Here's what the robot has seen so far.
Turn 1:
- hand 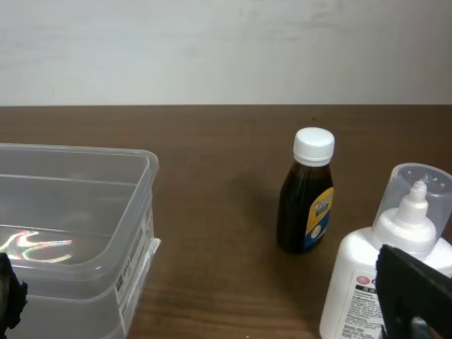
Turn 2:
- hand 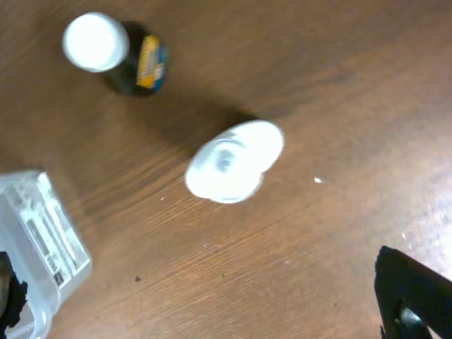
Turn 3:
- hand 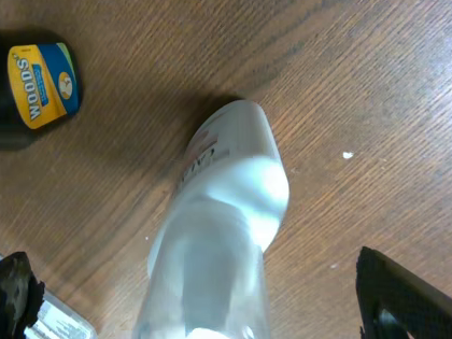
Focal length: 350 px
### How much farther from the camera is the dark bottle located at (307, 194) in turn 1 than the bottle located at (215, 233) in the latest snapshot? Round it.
8 inches.

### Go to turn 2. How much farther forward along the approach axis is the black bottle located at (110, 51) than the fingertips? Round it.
Roughly 5 inches.

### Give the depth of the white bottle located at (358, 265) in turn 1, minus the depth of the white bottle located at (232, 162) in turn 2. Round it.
1 inch.

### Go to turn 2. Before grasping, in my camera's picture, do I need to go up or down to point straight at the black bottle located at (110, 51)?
Up.

